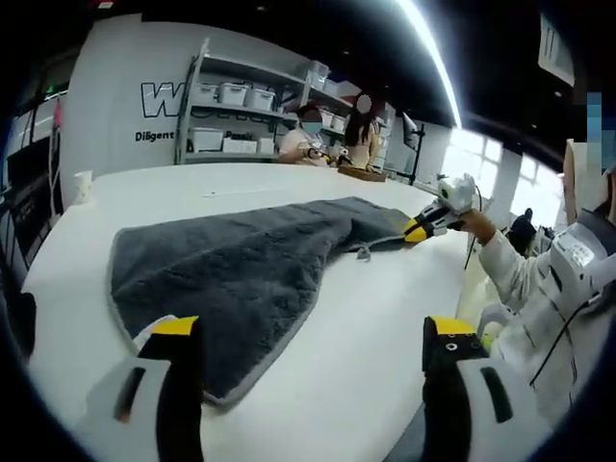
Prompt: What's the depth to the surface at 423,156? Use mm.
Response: Approx. 5257 millimeters

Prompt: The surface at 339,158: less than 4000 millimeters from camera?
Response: Yep

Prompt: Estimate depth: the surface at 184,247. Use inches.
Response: Approx. 9.7 inches

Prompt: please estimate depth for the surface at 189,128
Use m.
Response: Approx. 1.886 meters

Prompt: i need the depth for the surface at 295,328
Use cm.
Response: Approx. 17.8 centimeters

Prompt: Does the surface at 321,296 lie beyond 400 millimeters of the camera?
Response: Nope

